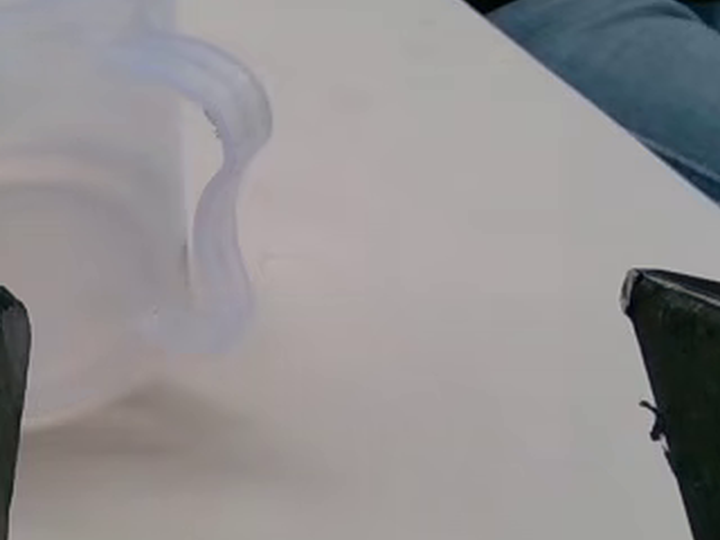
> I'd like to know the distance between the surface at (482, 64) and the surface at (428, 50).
approx 2.0 centimetres
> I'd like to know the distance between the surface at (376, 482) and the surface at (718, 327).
approx 11.0 centimetres
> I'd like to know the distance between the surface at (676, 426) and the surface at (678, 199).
approx 18.7 centimetres
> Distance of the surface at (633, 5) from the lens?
Depth: 63.1 centimetres.
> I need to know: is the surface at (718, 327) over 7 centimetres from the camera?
yes
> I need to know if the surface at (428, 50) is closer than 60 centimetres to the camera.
yes
